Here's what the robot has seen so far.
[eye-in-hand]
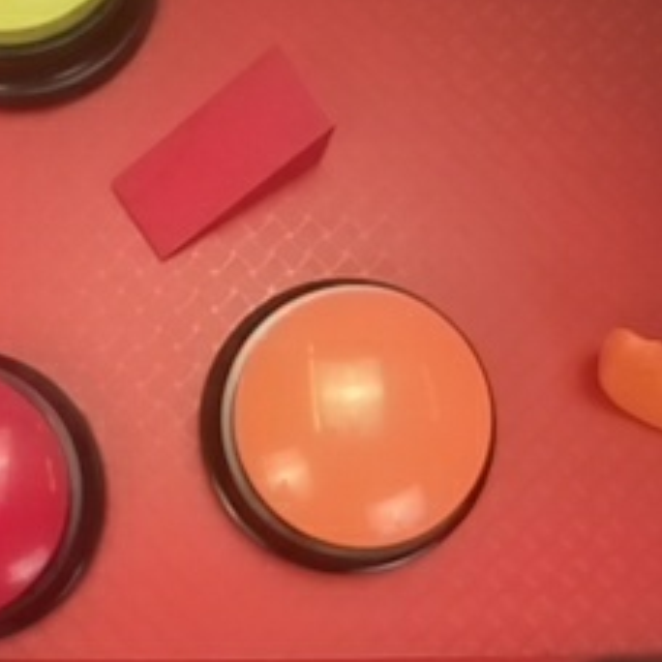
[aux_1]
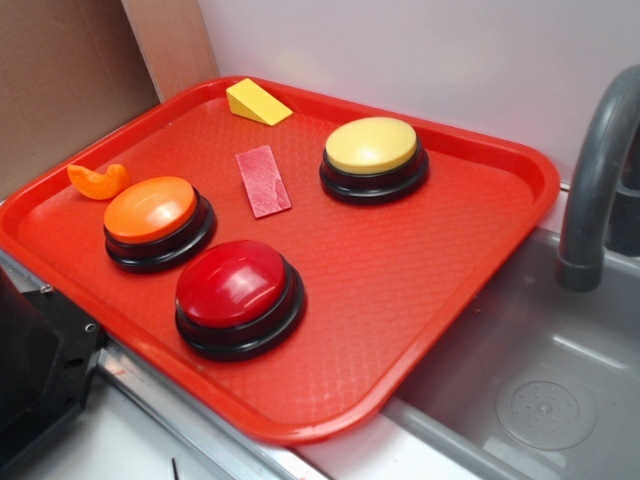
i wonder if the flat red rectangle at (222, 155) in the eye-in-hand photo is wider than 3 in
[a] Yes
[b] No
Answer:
[b]
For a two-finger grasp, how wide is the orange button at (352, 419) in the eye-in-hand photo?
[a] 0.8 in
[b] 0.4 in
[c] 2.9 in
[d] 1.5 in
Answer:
[c]
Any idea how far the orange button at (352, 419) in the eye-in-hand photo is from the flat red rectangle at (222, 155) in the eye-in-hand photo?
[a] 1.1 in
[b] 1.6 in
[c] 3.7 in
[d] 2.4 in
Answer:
[c]
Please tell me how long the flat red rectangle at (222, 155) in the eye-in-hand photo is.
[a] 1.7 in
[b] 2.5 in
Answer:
[b]
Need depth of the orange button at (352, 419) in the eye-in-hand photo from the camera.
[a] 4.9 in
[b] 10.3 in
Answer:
[b]
